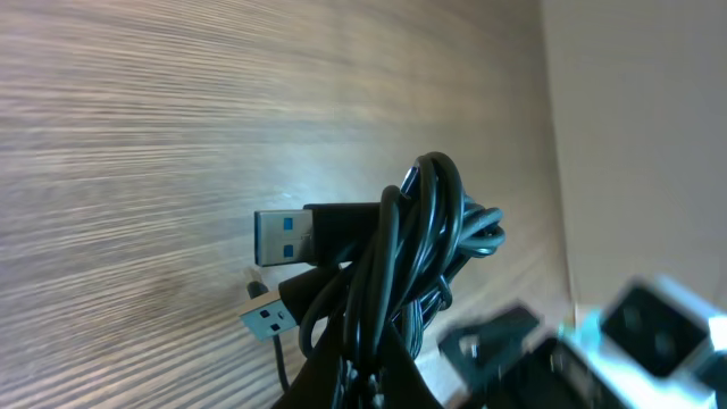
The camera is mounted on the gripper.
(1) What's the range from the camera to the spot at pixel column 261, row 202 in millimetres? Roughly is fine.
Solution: 267 millimetres
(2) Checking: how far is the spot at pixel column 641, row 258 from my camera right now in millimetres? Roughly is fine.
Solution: 696 millimetres
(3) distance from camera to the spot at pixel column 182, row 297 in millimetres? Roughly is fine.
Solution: 224 millimetres
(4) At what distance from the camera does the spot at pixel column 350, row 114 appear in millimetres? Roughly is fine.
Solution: 334 millimetres
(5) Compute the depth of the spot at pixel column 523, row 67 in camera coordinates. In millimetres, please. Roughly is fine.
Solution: 637 millimetres
